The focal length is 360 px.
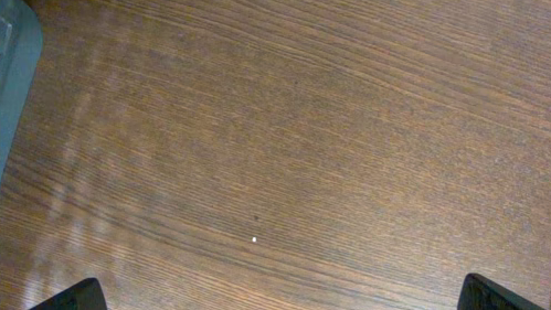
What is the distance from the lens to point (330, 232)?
0.269 m

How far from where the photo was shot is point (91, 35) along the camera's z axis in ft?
0.949

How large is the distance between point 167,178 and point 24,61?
138mm

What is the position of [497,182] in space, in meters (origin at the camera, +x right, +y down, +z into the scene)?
(0.168, 0.021, 0.265)

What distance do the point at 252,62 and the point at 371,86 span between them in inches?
3.69

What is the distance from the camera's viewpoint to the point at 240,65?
11.10 inches

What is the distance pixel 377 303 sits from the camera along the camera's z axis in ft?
0.863

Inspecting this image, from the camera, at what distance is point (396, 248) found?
0.870 feet

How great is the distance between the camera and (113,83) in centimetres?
28.6

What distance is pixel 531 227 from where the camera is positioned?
0.261m

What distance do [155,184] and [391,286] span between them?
196 millimetres

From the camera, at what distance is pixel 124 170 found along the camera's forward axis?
28.0cm

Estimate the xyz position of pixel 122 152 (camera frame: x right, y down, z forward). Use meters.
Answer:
(-0.119, -0.002, 0.281)

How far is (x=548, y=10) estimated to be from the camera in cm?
27.3

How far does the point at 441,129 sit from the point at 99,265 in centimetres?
28.2

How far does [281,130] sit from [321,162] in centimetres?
4.0

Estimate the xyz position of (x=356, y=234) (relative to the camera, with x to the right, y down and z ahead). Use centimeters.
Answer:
(6.1, 6.0, 26.8)

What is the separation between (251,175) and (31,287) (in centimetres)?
19.2
